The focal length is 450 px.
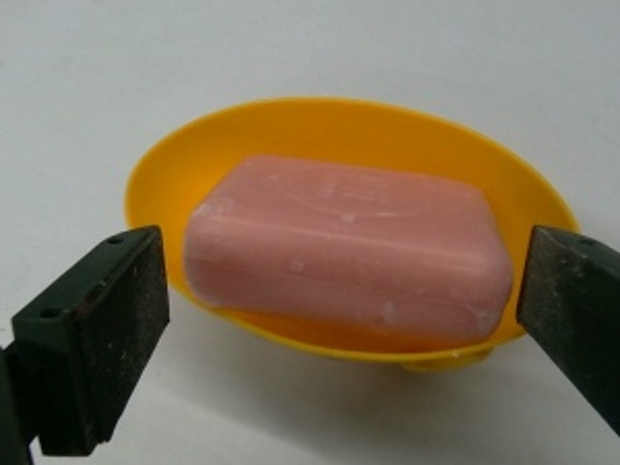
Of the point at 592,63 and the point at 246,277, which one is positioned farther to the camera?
the point at 592,63

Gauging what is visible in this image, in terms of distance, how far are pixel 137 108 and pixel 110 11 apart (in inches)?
3.25

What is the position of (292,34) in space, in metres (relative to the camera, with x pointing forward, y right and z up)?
(0.234, -0.009, 0.103)

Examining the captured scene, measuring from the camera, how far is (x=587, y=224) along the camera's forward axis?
171 millimetres

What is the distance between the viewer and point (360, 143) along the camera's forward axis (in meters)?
0.144

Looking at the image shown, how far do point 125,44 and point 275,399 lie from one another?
0.683 feet

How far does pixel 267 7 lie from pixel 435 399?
0.213m

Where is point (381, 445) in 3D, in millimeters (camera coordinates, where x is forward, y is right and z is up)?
(147, 23, -70)

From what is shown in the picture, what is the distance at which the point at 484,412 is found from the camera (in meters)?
0.147

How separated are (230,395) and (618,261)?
12.8 cm

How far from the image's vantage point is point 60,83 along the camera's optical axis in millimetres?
242

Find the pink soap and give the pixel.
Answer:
(348, 255)

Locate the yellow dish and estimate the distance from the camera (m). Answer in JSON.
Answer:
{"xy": [178, 162], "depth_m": 0.145}

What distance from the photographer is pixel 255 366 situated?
0.536 feet

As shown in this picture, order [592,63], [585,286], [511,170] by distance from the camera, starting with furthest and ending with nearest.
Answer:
[592,63] > [511,170] > [585,286]

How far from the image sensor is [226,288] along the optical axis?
106 millimetres

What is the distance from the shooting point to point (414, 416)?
149 mm

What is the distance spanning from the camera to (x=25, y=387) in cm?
6.4

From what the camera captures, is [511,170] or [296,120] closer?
[511,170]
